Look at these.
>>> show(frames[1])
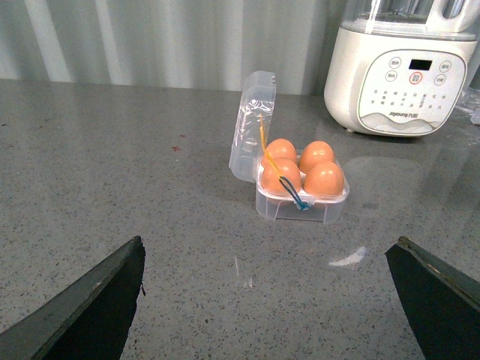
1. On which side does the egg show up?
right
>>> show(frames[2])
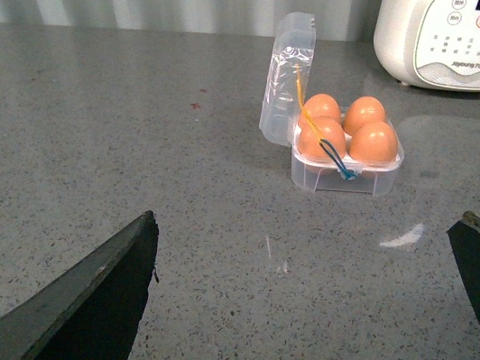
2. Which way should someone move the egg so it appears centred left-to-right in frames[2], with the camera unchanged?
left
